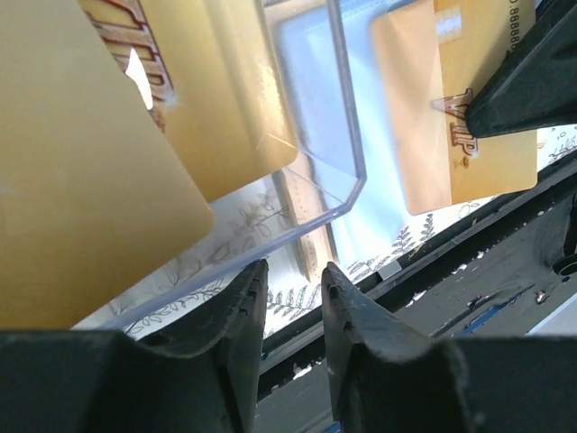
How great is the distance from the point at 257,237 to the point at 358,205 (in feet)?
0.15

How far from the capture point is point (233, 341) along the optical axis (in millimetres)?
75

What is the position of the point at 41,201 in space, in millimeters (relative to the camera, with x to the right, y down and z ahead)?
(-43, -3, 68)

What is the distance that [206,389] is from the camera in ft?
0.18

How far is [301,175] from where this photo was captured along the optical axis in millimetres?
143

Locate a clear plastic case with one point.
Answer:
(310, 136)

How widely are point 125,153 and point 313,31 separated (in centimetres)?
7.7

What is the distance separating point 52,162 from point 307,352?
15.4 centimetres

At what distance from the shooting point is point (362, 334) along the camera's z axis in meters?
0.08

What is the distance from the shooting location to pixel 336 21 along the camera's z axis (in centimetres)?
12.2

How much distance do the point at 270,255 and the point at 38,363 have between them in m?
0.12

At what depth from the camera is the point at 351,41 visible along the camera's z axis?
128 millimetres

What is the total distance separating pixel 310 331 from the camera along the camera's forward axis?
18.5cm

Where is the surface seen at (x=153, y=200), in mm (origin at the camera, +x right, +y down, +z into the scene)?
(-26, -3, 77)

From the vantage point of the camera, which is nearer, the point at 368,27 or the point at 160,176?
the point at 160,176

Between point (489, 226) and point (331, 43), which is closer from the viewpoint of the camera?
point (331, 43)

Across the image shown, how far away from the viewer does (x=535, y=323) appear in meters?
0.30

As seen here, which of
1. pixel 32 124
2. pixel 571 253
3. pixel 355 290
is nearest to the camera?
pixel 32 124
